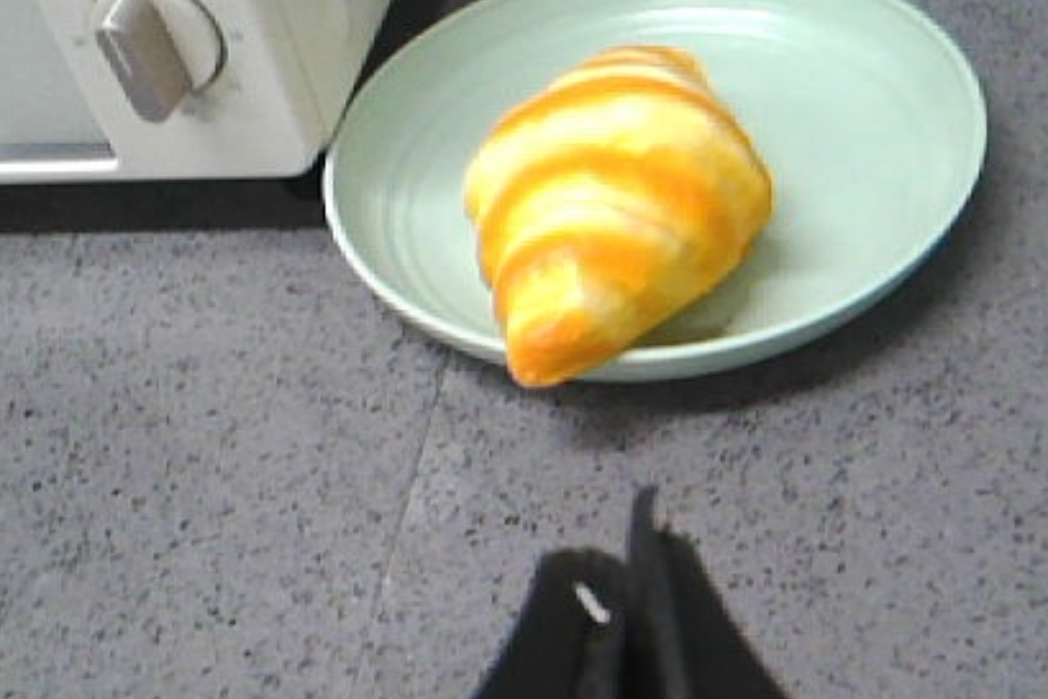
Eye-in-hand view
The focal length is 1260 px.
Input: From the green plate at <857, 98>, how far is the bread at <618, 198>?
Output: 0.131 meters.
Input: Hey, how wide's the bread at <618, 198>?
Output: 0.076 meters.
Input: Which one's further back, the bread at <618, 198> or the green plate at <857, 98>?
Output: The green plate.
